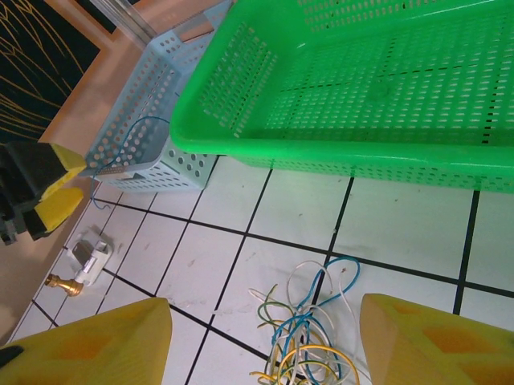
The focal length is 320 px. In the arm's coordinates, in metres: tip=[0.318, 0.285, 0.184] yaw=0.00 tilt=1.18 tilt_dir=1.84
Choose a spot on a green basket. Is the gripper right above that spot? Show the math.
Green basket: pixel (393, 90)
Spot straight below the gripper: (404, 375)
Gap right in the image ≈ 0.060 m, ignoring height (the point only appears left of the landing spot because of the viewpoint)
Gap up in the image ≈ 0.244 m
Image right, in the arm's axes = (cos(yaw), sin(yaw)) = (cos(0.00), sin(0.00)) = (1.000, 0.000)
Image up, in the arm's axes = (-sin(yaw), cos(yaw)) = (0.000, 1.000)
Move = gap right × image right + gap up × image up = 0.060 × (1.000, 0.000) + 0.244 × (0.000, 1.000) = (0.060, 0.244) m
New position = tip + move = (0.318, 0.285) + (0.060, 0.244) = (0.378, 0.529) m
Distance to move = √(0.060² + 0.244²) = 0.251 m
Lined up (within 0.02 m)? 0.251 ≥ 0.02, so no
